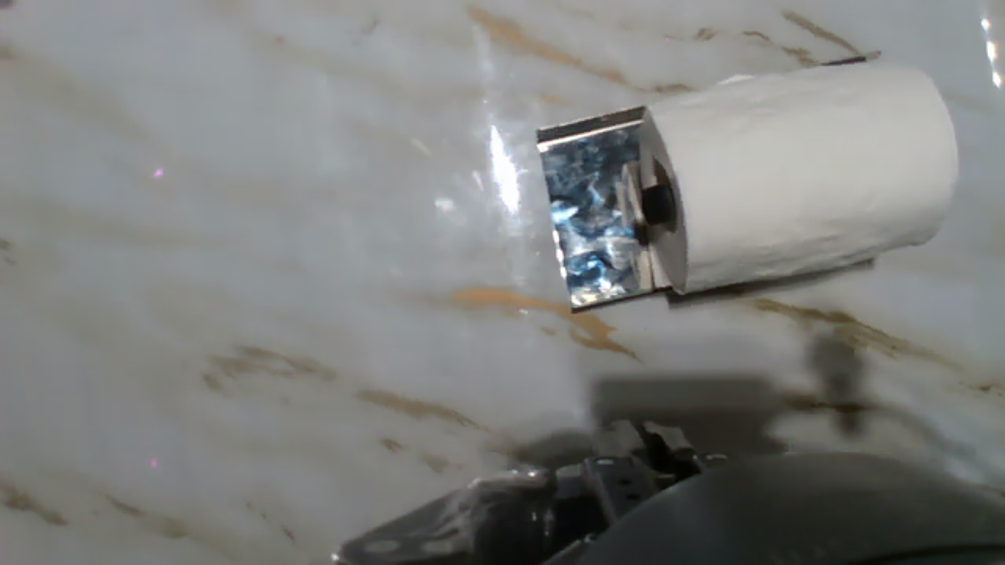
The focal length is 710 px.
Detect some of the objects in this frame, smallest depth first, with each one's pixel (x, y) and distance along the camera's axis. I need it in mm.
- white toilet paper roll: [815, 168], 277 mm
- metal toilet paper holder: [608, 185], 386 mm

